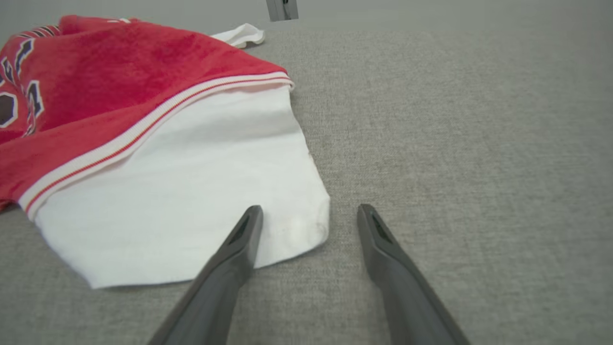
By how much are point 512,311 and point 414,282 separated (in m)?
0.04

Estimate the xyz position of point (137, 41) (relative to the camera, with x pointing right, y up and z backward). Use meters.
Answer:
(-0.106, 0.093, -0.144)

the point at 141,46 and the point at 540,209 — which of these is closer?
the point at 540,209

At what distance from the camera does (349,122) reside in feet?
0.44

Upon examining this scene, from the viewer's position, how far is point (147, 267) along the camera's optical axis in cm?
9.6

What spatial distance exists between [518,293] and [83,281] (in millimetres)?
170

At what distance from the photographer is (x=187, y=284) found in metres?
0.09

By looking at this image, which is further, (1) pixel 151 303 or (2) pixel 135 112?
(2) pixel 135 112

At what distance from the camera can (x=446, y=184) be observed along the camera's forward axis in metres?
0.11

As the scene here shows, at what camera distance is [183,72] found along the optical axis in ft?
0.49

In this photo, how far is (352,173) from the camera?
4.47 inches

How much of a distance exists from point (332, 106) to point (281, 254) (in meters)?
0.10

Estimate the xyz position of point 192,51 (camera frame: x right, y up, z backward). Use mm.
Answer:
(-73, 90, -152)

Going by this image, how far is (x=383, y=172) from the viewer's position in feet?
0.37

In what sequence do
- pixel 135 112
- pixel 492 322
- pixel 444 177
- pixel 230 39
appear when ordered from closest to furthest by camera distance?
pixel 492 322 → pixel 444 177 → pixel 135 112 → pixel 230 39

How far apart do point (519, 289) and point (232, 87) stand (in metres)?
0.16

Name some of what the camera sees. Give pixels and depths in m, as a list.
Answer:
- white sleeve [191, 191]: 0.113 m

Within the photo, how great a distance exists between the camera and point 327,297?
0.09 metres
